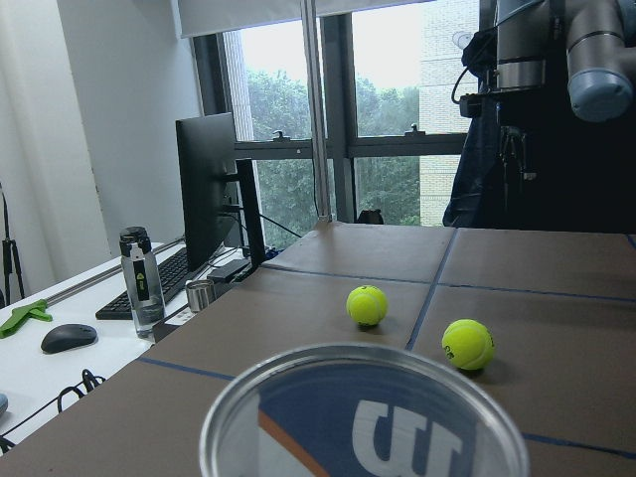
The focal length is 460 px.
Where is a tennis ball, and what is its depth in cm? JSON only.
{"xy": [467, 340], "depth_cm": 61.4}
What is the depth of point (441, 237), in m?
1.214
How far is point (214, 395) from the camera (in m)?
0.622
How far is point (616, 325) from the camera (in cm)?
71.7
